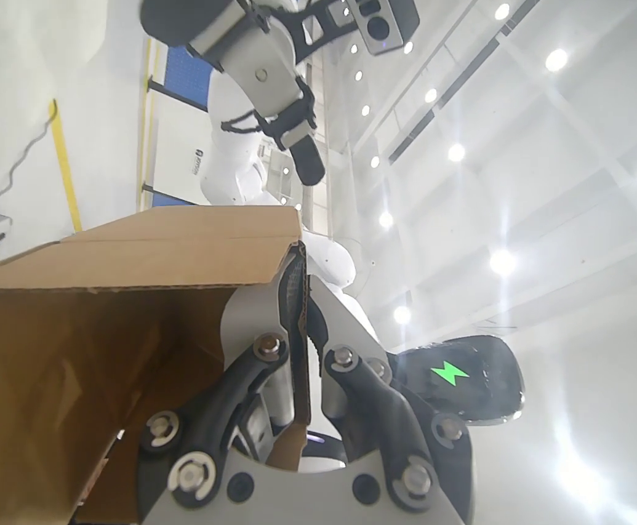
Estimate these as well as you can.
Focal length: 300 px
pixel (384,314) distance from viewpoint = 5.63 m
range to pixel (591,98) = 3.67 m
pixel (346,165) camera range = 6.89 m
